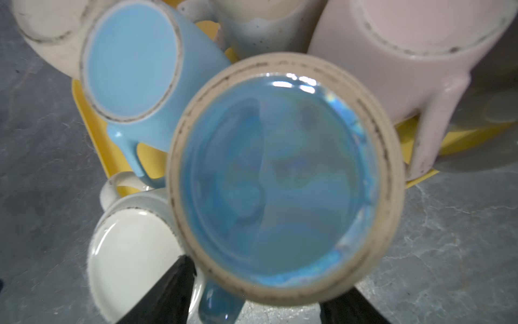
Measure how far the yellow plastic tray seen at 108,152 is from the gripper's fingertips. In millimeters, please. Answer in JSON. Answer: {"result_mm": 206}
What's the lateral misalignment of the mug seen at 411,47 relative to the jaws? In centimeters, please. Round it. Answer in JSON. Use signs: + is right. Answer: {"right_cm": 6}
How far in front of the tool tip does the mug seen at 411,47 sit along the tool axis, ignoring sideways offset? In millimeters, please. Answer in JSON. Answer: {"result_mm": 12}
